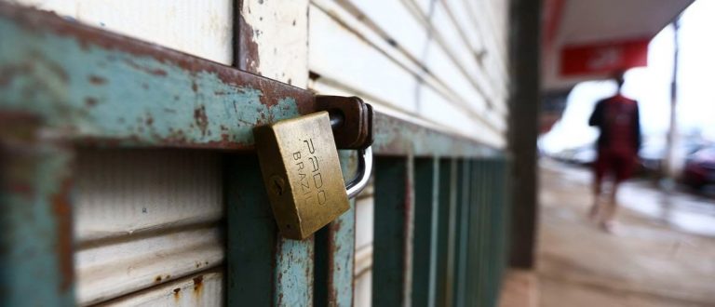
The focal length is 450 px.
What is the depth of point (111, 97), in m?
0.669
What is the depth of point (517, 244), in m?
3.587
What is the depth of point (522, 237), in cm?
358.5
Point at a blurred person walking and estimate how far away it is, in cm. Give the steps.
Pixel: (614, 150)
Opposite edges: (605, 230), (622, 72)
Span in the image = sqrt((622 - 605)^2 + (230 - 72)^2) = 159 px
Physical span: about 165.8 cm
Depth = focal length * physical span / span in the image = 450 * 165.8 / 159 = 469.2 cm
